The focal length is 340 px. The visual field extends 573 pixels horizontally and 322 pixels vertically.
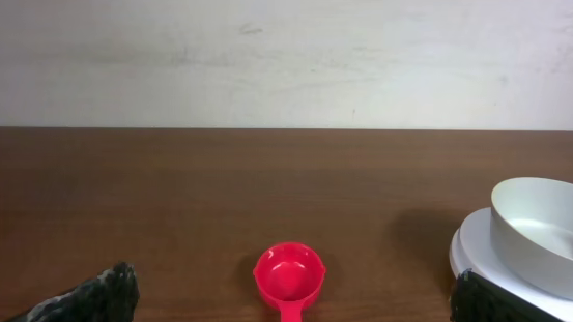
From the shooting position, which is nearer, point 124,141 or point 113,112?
point 124,141

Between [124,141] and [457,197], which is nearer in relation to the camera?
[457,197]

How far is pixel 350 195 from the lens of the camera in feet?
1.436

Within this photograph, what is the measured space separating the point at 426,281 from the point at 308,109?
38.5cm

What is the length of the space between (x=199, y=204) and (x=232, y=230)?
0.226 ft

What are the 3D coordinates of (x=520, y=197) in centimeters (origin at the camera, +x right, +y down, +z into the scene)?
(22.6, 3.5, 31.1)

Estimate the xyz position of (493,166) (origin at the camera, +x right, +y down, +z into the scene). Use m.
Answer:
(0.324, 0.008, 0.509)

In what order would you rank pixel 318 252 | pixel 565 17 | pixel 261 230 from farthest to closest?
pixel 565 17
pixel 261 230
pixel 318 252

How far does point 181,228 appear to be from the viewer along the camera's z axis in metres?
0.380

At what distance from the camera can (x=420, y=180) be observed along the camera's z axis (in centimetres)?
47.0

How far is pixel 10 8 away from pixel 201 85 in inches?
12.06

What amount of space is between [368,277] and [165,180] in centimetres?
29.9

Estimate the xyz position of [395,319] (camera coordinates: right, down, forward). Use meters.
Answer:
(0.091, 0.133, 0.275)

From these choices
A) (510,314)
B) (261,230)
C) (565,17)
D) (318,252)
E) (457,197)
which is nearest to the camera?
(510,314)

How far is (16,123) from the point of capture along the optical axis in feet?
2.068

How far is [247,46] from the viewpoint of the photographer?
570mm

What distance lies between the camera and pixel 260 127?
2.087 ft

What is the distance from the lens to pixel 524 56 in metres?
0.572

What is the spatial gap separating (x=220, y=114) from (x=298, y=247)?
384 mm

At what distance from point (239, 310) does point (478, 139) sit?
532 mm

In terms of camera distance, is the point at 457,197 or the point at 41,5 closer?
the point at 457,197

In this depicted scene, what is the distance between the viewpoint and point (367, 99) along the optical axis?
24.06 inches

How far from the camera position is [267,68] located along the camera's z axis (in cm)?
58.7
